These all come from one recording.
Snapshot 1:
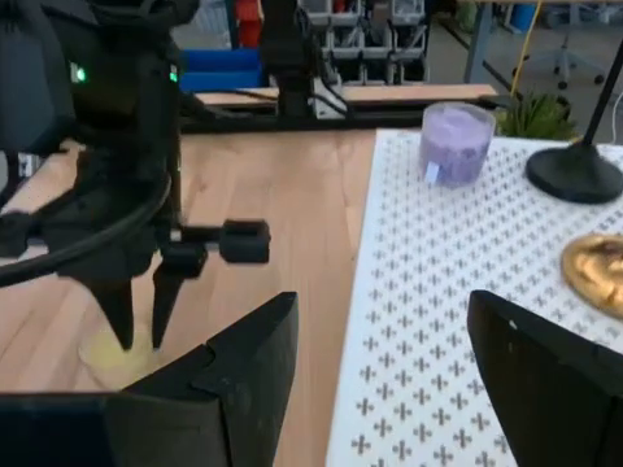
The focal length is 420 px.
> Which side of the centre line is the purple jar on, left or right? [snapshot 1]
Right
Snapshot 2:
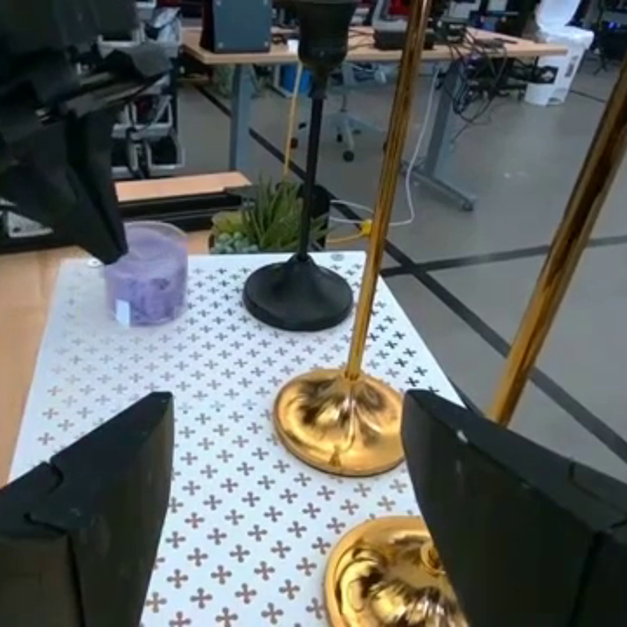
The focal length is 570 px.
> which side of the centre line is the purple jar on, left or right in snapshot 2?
Left
